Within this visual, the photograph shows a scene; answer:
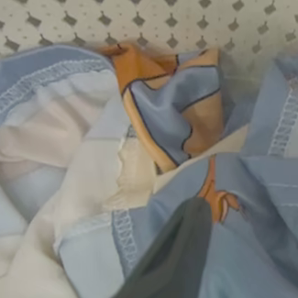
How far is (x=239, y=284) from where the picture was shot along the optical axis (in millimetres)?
132

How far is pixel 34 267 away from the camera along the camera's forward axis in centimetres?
22.7

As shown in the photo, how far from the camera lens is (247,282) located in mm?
131

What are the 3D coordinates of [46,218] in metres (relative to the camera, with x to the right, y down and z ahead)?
(-0.043, 0.031, 0.228)

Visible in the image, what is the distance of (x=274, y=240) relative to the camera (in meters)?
0.14

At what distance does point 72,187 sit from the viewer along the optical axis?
0.737 feet

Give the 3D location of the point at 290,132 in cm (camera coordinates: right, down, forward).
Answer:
(4.7, -0.5, 15.1)

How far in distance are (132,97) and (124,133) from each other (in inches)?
0.89

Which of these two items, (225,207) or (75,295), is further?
(75,295)

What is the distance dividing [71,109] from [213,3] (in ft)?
0.31

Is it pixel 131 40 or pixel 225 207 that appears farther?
pixel 131 40

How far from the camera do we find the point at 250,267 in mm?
133

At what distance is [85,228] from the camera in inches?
8.56

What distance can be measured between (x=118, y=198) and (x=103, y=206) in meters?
0.01

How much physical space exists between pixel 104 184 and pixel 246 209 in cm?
9.4

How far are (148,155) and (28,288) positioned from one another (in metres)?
0.08

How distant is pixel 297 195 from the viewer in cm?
13.4

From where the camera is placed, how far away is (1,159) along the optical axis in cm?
23.4

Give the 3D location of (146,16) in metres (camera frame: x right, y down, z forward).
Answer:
(-0.001, -0.050, 0.178)

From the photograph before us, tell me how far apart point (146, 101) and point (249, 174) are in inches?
2.65
